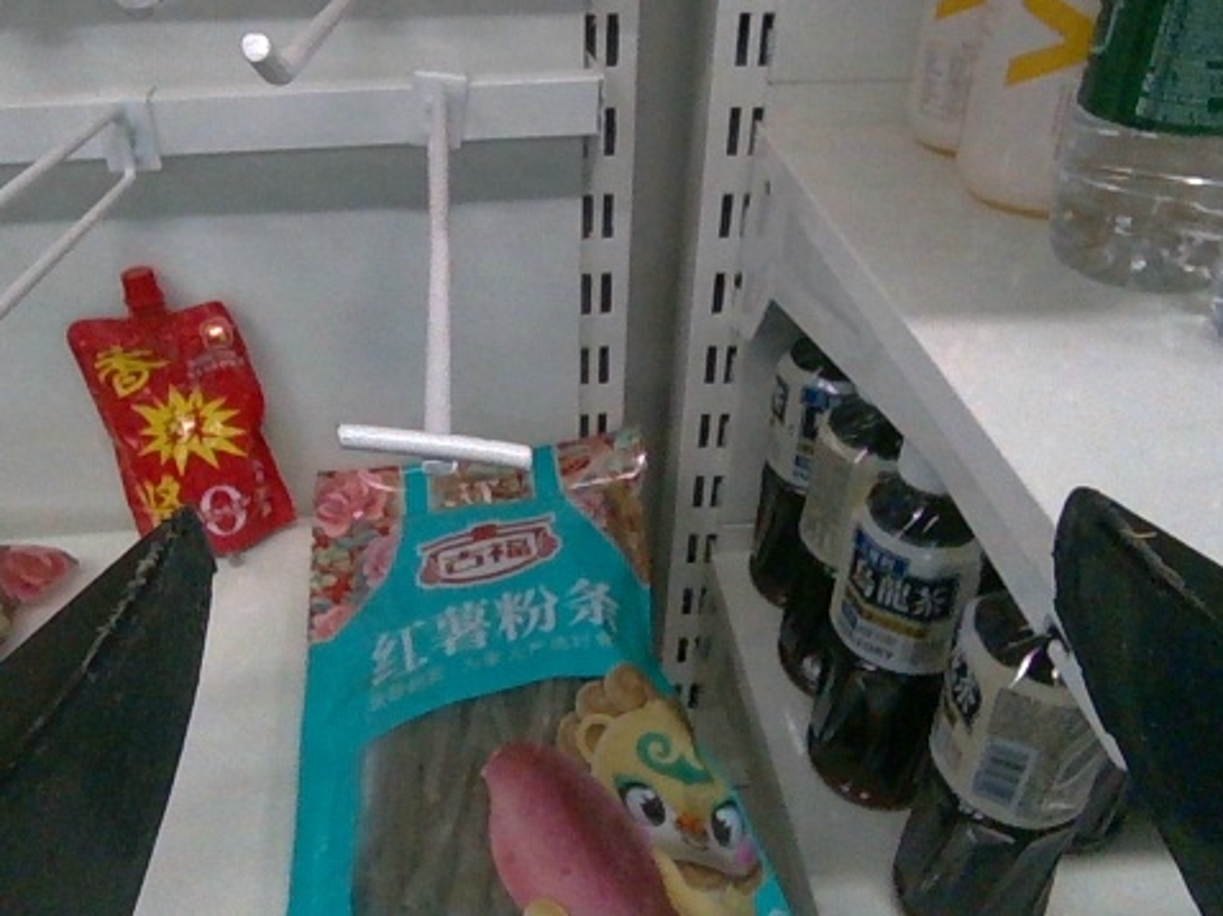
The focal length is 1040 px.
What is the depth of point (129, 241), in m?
0.529
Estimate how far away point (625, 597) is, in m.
0.512
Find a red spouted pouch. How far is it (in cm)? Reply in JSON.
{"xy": [172, 379], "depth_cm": 55.9}
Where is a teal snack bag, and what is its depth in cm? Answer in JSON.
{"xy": [502, 763], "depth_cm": 41.9}
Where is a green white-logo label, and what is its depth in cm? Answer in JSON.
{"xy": [1191, 47], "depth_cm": 32.8}
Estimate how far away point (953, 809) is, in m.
0.414
